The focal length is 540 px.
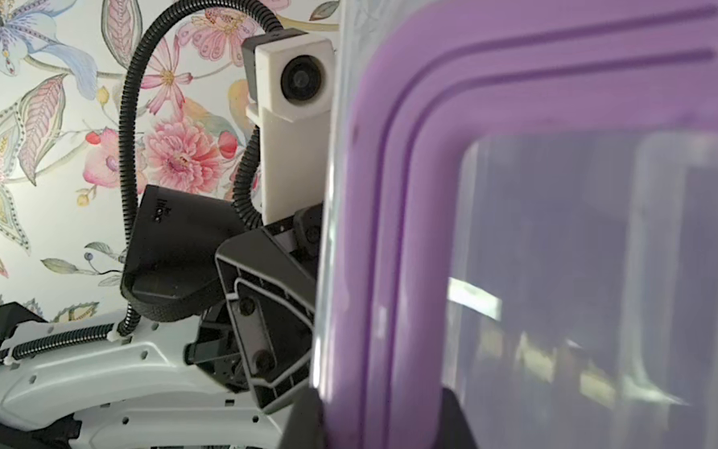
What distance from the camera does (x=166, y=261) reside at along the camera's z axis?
0.300m

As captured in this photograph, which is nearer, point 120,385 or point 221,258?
point 221,258

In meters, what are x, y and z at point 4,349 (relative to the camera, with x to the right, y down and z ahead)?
(-0.263, 0.083, 0.431)

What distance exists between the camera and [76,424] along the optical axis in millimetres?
434

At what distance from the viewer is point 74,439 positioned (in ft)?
1.438

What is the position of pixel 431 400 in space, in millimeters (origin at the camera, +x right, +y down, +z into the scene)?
(9, 20, 74)

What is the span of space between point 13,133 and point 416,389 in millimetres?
817

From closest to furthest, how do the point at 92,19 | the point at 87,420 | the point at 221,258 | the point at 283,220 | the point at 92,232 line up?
the point at 221,258 → the point at 283,220 → the point at 87,420 → the point at 92,19 → the point at 92,232

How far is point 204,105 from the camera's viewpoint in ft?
2.446

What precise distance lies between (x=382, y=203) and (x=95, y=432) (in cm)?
44.2

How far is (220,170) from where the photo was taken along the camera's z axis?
787 mm

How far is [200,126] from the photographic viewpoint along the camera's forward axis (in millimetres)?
757

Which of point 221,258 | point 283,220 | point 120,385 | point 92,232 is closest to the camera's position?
point 221,258

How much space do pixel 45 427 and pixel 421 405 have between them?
436 millimetres

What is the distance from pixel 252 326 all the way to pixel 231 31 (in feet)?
1.861

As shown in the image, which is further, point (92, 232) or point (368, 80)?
point (92, 232)

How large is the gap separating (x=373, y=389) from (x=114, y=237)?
81.3 centimetres

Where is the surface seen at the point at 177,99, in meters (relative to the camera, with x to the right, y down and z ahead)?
(-0.251, -0.164, 0.737)

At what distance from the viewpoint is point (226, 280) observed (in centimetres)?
23.1

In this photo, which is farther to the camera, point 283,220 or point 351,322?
point 283,220

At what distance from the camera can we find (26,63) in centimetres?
69.2

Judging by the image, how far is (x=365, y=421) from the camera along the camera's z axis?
0.076m

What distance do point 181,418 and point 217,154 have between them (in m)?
0.400
